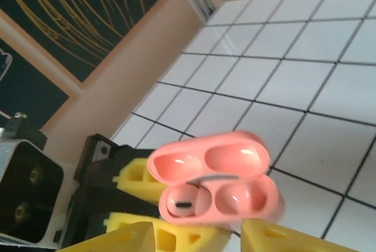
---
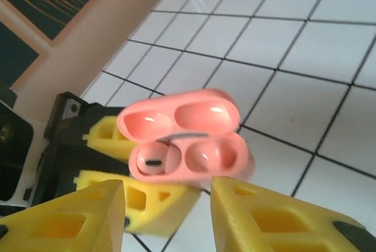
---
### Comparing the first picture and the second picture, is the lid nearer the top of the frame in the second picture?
yes

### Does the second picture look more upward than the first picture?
no

